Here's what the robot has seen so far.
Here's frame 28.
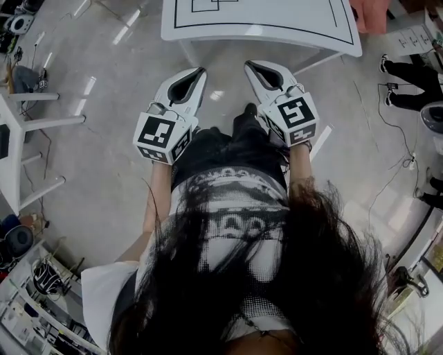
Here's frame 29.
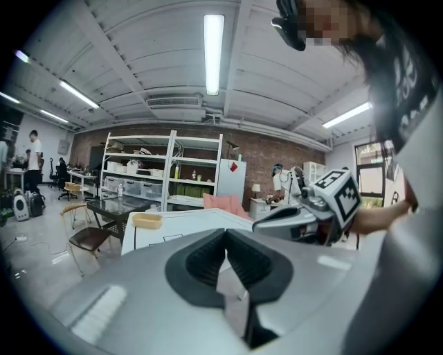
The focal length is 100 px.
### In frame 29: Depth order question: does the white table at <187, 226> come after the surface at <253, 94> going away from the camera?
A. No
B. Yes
A

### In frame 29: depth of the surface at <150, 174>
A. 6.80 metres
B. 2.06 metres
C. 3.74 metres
B

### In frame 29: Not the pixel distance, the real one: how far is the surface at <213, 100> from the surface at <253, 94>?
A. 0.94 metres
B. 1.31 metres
A

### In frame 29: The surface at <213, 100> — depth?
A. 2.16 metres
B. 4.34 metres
A

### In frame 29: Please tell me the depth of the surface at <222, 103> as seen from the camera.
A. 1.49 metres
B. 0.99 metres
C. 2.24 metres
C

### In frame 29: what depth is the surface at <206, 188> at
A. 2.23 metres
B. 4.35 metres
A

